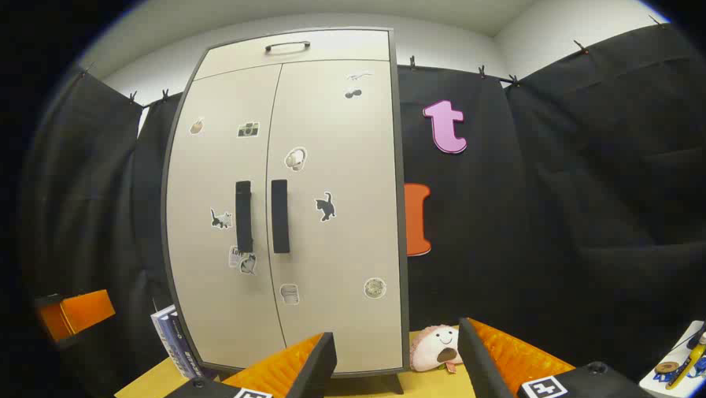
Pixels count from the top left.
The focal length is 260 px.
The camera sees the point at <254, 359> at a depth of 46 cm.
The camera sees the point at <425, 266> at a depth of 104 cm.
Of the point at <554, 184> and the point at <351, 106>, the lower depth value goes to the point at <351, 106>.
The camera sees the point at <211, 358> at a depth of 43 cm.
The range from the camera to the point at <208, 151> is 51 cm.
